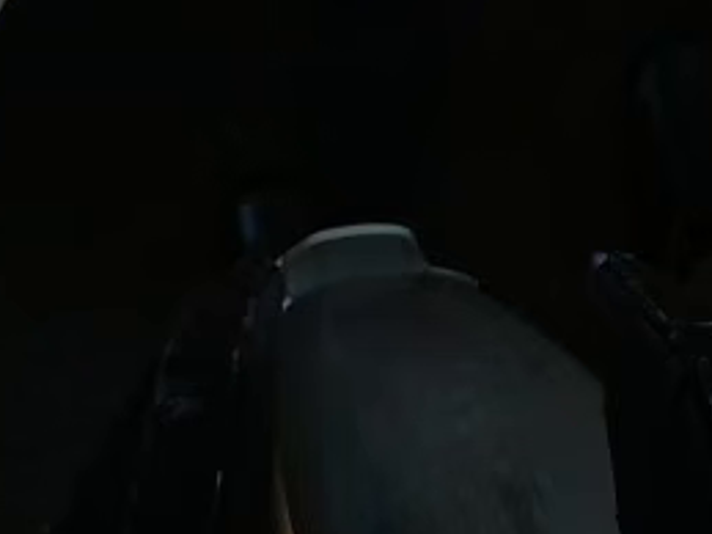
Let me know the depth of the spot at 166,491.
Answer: 7.5cm
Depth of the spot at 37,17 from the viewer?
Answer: 56.9cm
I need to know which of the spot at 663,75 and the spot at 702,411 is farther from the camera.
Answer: the spot at 663,75
